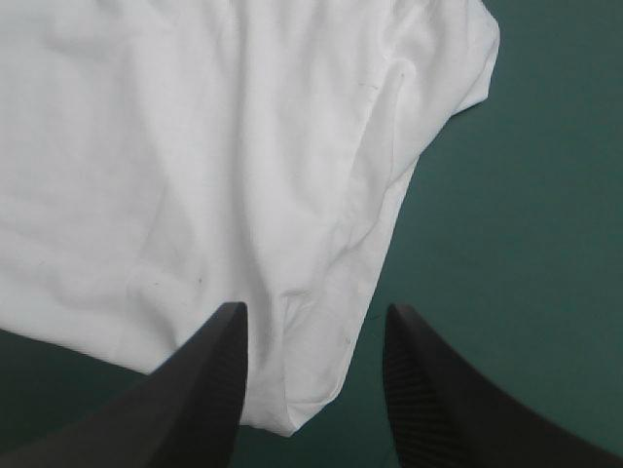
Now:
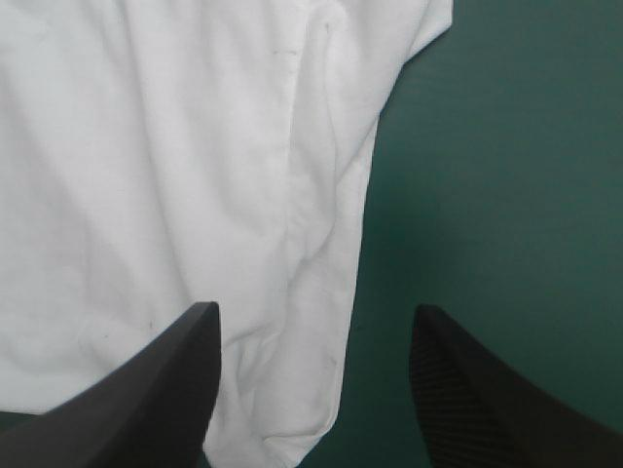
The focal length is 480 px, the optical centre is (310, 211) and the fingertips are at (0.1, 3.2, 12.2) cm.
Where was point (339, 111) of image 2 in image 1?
[397, 139]
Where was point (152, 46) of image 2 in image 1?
[261, 60]
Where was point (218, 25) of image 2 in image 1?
[320, 56]
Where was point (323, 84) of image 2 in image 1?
[393, 115]
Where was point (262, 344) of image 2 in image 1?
[301, 307]
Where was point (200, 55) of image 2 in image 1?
[299, 74]
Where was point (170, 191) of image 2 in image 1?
[252, 170]
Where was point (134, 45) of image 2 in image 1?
[246, 56]
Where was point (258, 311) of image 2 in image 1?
[305, 278]
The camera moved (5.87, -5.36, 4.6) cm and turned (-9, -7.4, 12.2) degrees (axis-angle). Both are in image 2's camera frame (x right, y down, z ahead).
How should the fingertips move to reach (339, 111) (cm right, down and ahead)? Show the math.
Same point in image 1: (397, 139)
Lens distortion: small
Corrected for the turn = (397, 139) rotated by (9, 7.4, -12.2) degrees = (440, 31)
Disparity in x = 440 - 339 = 101 px
Pixels from centre = 440 - 310 = 130 px
Depth = (focal length × move right - pixels from centre × move ahead) / disparity = (480 × 5.87 - 130 × 4.6) / 101 = (2817.6 - 598) / 101 = 2219.6 / 101 = 22.0 cm
Right of the camera = (x - centre x) × depth / focal length = (339 - 310) × 22.0 / 480 = 1.3 cm
Down from the camera = (y - centre y) × depth / focal length = (111 - 211) × 22.0 / 480 = -4.6 cm
From the fingertips = (right, down, depth) - fingertips = (1.3, -4.6, 22.0) - (0.1, 3.2, 12.2) = (1.2, -7.8, 9.8) cm
Between the fingers? no
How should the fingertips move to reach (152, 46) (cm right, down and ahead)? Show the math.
Same point in image 1: (261, 60)
Lens distortion: small
Corrected for the turn = (261, 60) rotated by (9, 7.4, -12.2) degrees = (281, -17)
Disparity in x = 281 - 152 = 129 px
Pixels from centre = 281 - 310 = -29 px
Depth = (focal length × move right - pixels from centre × move ahead) / disparity = (480 × 5.87 - (-29) × 4.6) / 129 = (2817.6 - (-133.4)) / 129 = 2951 / 129 = 22.9 cm
Right of the camera = (x - centre x) × depth / focal length = (152 - 310) × 22.9 / 480 = -7.5 cm
Down from the camera = (y - centre y) × depth / focal length = (46 - 211) × 22.9 / 480 = -7.9 cm
From the fingertips = (right, down, depth) - fingertips = (-7.5, -7.9, 22.9) - (0.1, 3.2, 12.2) = (-7.6, -11.1, 10.7) cm
Between the fingers? no
